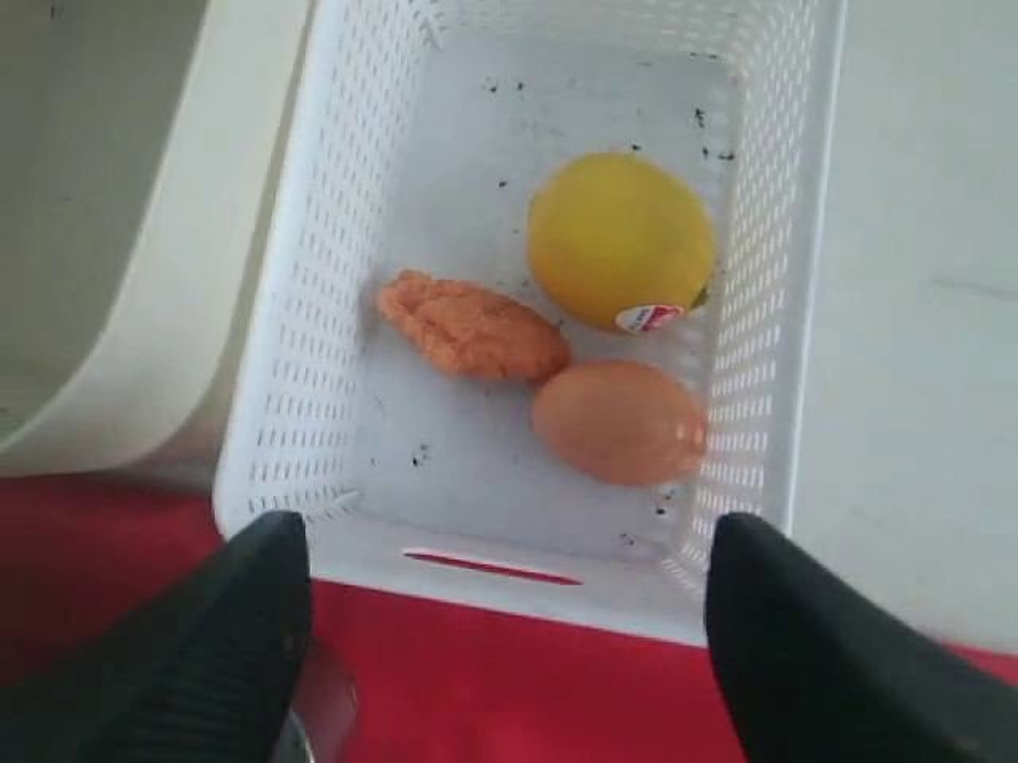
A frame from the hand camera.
The breadth of the egg is about 4.0 cm.
The length of the egg is about 5.7 cm.
The white basket lies at roughly 22.8 cm from the camera.
The camera sees the lemon at a depth of 24.6 cm.
